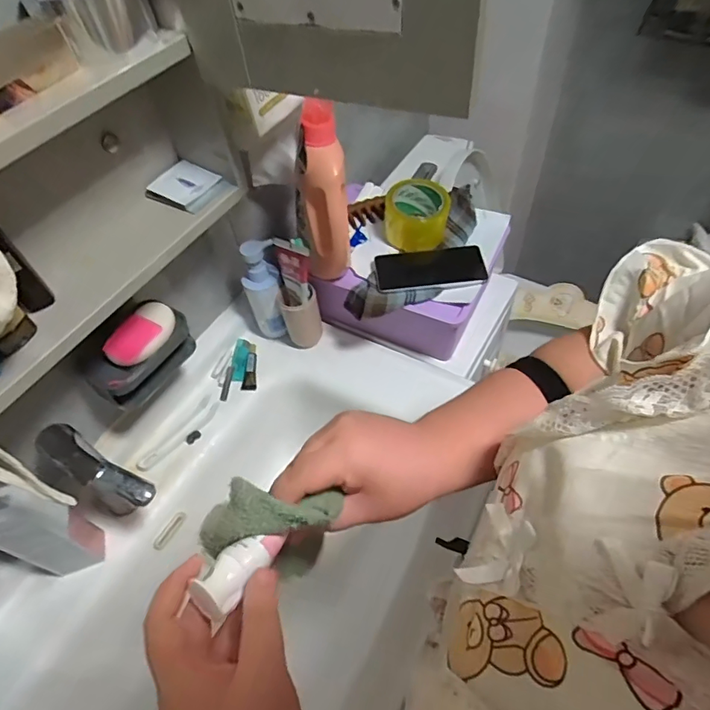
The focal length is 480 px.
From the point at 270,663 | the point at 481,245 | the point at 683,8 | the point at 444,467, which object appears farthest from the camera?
the point at 683,8

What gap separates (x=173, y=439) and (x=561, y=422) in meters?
0.61

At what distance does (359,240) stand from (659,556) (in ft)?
2.21

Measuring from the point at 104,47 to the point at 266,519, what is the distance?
1.419 feet

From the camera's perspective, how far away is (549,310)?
4.363 feet

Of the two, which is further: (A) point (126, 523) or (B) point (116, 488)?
(A) point (126, 523)

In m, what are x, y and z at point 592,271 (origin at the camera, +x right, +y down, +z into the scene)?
(0.883, -0.310, 1.783)

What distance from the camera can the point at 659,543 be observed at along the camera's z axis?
206 millimetres

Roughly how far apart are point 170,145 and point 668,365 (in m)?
0.57

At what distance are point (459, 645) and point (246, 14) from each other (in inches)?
18.98

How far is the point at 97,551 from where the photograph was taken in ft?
2.02

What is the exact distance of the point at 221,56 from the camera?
44.6cm

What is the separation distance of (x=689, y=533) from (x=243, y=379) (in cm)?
66.1

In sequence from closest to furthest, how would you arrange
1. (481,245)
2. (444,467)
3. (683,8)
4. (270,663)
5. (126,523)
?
(270,663) → (444,467) → (126,523) → (481,245) → (683,8)

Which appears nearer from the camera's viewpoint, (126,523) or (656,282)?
(656,282)

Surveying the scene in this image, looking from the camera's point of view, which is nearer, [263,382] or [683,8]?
[263,382]

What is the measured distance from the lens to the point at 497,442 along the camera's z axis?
32.9 cm

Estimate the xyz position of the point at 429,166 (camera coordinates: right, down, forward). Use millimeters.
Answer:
(173, -439, 1115)

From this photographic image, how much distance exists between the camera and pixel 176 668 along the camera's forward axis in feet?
0.79

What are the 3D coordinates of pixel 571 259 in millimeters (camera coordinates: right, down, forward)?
(797, -353, 1773)

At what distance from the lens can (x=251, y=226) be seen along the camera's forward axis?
2.591 ft

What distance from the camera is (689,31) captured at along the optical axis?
1049 mm

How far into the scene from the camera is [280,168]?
0.72m
